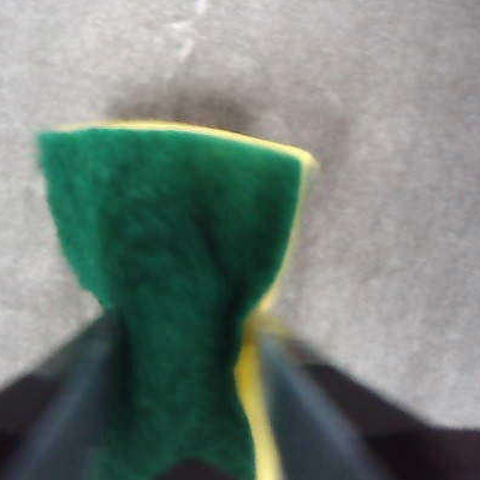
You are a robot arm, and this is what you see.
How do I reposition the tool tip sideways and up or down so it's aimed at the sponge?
Jog 0.2 cm left and 2.9 cm up.
